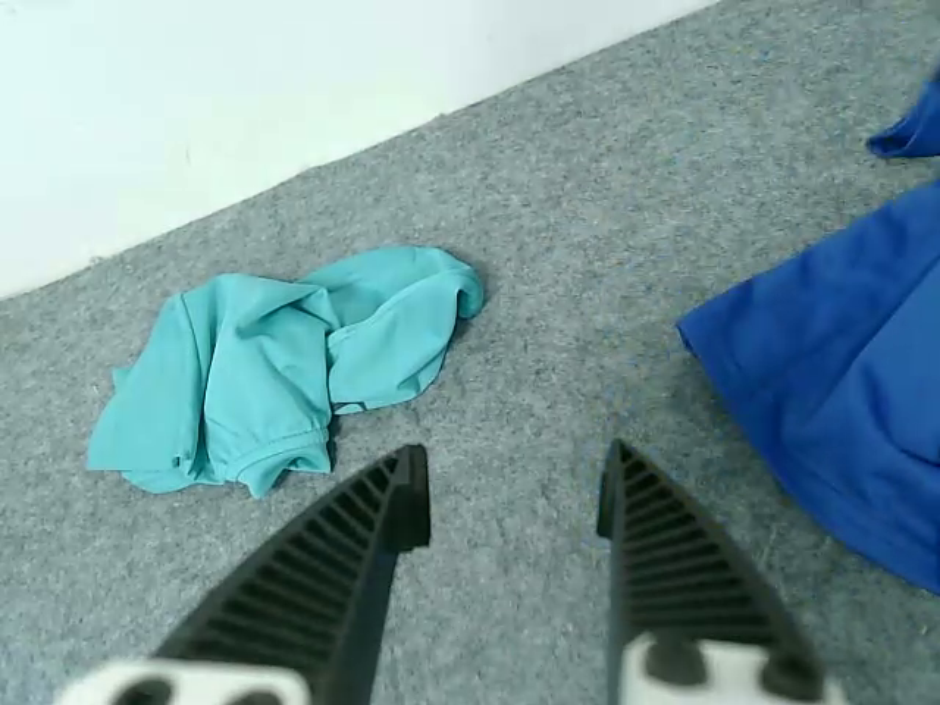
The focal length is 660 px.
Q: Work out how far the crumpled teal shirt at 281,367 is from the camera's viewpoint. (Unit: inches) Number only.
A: 14
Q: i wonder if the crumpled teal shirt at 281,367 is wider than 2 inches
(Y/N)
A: Y.
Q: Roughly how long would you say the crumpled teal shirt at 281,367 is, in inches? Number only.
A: 9
